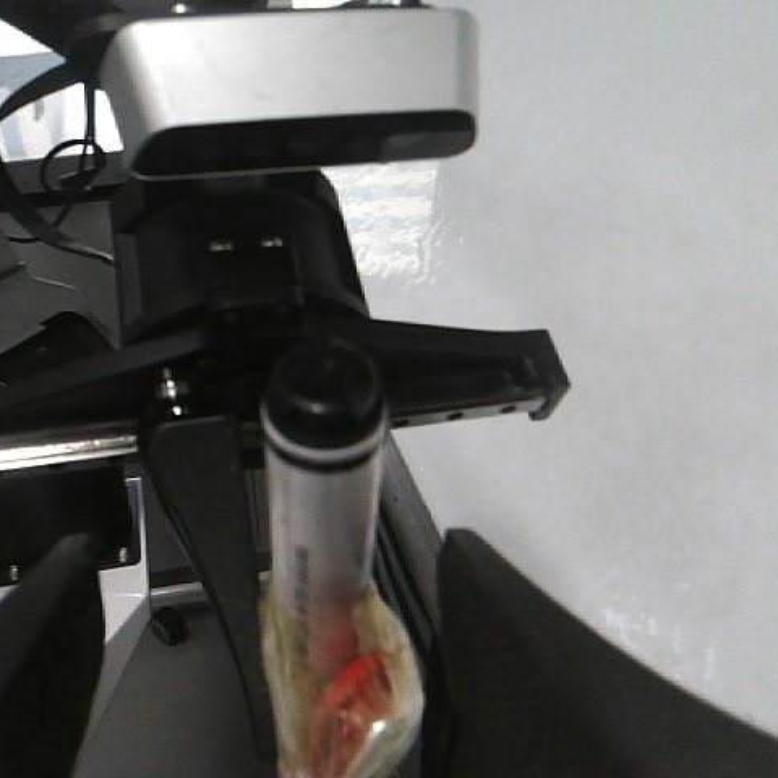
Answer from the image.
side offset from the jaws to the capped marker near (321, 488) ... right: 6 millimeters
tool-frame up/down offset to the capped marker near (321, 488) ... up: 13 millimeters
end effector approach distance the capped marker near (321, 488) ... 7 millimeters
